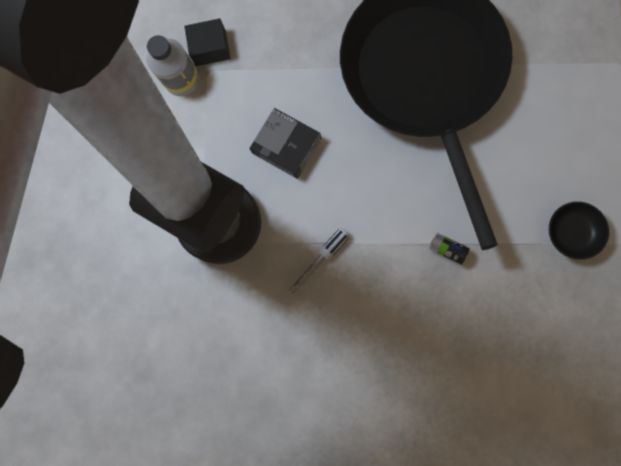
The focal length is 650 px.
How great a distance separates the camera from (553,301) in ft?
2.912

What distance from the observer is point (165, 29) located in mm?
992

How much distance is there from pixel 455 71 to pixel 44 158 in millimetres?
627

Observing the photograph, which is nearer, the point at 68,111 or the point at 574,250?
the point at 68,111

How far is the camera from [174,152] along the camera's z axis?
56.7 cm

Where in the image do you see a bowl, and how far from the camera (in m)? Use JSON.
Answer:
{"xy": [578, 230], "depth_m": 0.894}

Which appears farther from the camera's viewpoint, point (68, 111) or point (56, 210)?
point (56, 210)

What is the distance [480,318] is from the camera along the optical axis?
0.892 meters

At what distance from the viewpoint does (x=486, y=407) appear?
0.874 metres

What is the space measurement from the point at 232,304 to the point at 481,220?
1.192 feet

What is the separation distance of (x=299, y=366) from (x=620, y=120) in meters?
0.571

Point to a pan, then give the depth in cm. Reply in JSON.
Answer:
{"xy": [430, 75], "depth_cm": 94.3}

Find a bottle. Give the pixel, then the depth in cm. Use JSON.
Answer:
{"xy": [172, 65], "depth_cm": 88.6}

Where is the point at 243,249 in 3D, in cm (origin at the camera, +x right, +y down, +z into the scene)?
(-9.4, 2.4, 89.8)

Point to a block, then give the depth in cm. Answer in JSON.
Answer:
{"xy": [207, 42], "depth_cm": 94.2}

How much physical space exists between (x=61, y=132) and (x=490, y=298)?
0.678 metres

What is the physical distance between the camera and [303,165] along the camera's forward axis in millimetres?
926

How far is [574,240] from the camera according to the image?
0.892 m

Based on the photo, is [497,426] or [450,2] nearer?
[497,426]

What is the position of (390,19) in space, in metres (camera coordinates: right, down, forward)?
(0.119, -0.316, 0.961)

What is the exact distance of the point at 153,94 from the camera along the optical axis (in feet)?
1.605
